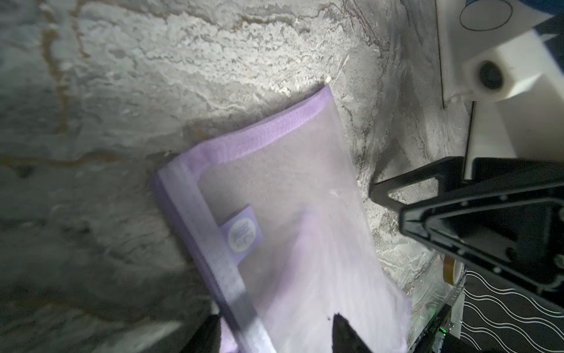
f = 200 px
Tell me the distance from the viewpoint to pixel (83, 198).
65 millimetres
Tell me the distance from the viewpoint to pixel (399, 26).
158 millimetres
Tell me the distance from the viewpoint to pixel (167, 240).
83 millimetres
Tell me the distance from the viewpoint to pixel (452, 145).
307 millimetres
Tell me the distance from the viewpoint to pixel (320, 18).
108 millimetres
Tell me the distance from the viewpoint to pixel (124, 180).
71 millimetres
